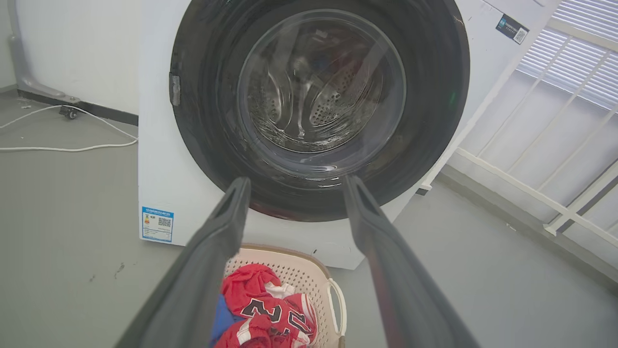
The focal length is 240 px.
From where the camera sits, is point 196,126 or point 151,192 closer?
point 196,126

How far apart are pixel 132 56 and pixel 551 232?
2.56m

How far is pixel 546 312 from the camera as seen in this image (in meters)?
0.91

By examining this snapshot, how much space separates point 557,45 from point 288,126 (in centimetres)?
185.2

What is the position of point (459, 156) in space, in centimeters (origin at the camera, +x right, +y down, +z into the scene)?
(117.9, -8.6, 182.2)

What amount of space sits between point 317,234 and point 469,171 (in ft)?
5.62

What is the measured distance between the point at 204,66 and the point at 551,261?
1.91 m

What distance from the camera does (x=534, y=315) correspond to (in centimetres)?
87.6

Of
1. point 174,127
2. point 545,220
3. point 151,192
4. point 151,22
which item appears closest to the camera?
point 151,22

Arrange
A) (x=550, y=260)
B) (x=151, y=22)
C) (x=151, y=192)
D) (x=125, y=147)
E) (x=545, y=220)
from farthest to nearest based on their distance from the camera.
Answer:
(x=545, y=220) → (x=550, y=260) → (x=125, y=147) → (x=151, y=192) → (x=151, y=22)

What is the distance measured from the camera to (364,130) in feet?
1.71

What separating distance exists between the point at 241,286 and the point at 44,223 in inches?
20.96

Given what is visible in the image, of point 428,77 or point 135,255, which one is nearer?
point 428,77

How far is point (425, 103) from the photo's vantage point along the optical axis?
1.363 ft

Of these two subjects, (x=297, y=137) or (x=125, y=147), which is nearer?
(x=297, y=137)

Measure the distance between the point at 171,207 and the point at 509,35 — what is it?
752 millimetres

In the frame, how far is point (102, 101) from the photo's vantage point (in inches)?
37.38

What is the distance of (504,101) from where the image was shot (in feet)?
5.14

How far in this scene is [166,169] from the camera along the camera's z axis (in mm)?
483

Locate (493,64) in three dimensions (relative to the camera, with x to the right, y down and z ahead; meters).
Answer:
(0.340, -0.190, 0.421)

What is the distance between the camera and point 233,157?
1.488 ft

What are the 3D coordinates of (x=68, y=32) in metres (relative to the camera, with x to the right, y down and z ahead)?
(-0.857, -0.489, 0.797)

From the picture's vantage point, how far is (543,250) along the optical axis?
1.34m
